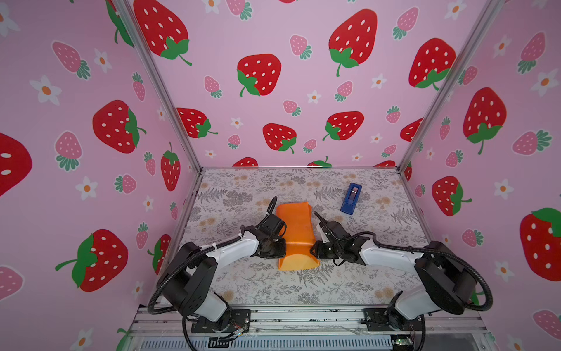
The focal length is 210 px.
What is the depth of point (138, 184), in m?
0.77
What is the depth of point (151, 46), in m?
0.79
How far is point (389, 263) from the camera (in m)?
0.56
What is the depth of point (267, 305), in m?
0.80
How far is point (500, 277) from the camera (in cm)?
68.0
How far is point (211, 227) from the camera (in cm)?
99.8
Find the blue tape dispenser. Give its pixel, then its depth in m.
(348, 205), 1.010 m
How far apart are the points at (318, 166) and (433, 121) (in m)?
0.60
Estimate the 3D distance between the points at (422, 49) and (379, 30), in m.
0.19
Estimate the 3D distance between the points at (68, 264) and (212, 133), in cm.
74.9
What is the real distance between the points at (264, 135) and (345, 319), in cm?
88.9
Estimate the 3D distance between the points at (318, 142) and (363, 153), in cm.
27.2
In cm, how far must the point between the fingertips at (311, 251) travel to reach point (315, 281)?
11.7
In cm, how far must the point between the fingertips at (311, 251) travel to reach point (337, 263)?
11.8
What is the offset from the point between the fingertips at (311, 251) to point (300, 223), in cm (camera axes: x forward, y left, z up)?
2.8, 4.6, 11.0
